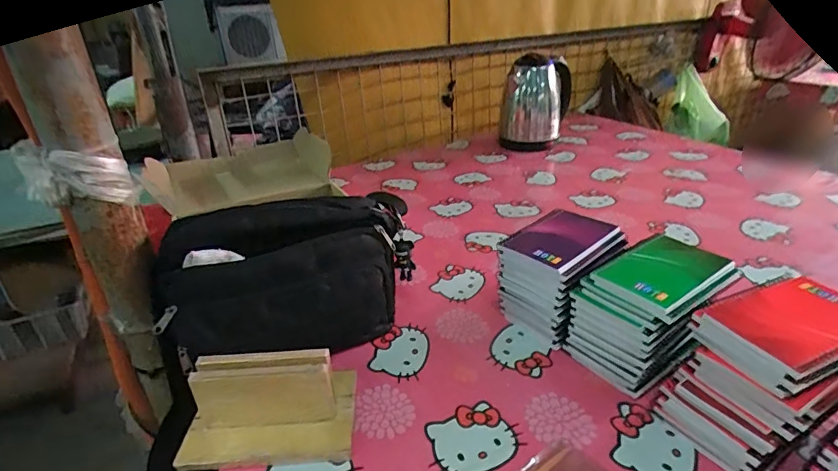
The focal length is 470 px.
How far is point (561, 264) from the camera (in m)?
0.529
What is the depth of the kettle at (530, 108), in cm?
116.7
